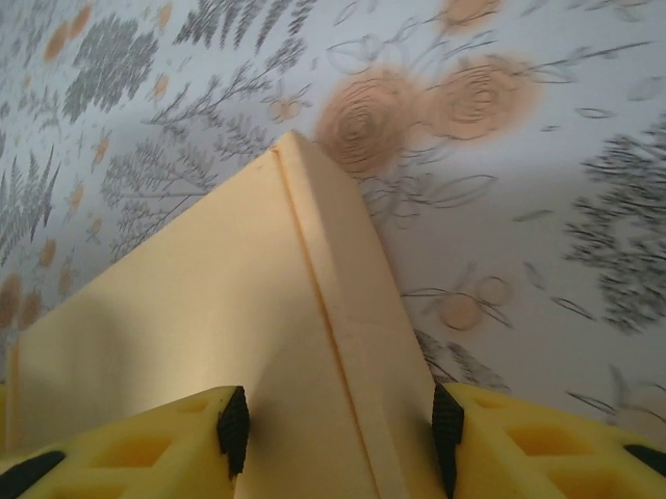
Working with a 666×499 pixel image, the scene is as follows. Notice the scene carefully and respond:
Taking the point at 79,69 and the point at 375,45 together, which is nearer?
the point at 375,45

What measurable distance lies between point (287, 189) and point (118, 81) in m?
0.240

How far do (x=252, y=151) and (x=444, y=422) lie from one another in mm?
140

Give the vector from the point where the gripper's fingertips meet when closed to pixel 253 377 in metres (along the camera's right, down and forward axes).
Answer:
(-0.022, -0.004, 0.007)

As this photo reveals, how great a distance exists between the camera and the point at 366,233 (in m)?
0.127

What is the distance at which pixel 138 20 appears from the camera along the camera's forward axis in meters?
0.282

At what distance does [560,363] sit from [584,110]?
0.069 meters

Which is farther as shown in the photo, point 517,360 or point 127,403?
point 127,403

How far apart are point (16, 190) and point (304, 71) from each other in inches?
11.55

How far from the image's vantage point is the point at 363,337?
0.089m

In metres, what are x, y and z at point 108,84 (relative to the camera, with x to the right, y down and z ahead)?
(-0.160, -0.116, 0.283)

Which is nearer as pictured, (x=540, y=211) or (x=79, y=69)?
(x=540, y=211)

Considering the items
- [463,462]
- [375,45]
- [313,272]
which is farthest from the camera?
[375,45]

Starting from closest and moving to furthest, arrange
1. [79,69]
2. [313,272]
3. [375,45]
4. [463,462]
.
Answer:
[463,462]
[313,272]
[375,45]
[79,69]

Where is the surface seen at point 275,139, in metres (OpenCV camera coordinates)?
(-0.026, -0.047, 0.176)

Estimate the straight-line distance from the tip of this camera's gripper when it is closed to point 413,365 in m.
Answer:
0.024

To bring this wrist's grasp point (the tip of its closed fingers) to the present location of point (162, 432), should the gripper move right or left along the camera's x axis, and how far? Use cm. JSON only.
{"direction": "left", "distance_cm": 3.1}

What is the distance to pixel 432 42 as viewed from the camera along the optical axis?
0.144 meters

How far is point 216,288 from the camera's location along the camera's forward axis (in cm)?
11.2

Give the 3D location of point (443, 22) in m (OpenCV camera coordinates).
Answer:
(0.038, -0.081, 0.143)

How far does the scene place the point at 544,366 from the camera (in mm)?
102

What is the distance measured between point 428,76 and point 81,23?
0.346 metres

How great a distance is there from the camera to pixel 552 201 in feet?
0.361

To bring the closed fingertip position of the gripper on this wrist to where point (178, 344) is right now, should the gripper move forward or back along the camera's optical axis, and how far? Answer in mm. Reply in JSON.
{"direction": "forward", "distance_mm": 24}

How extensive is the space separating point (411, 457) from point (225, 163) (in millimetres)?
152

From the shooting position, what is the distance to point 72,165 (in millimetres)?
282

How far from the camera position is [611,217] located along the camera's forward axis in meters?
0.102
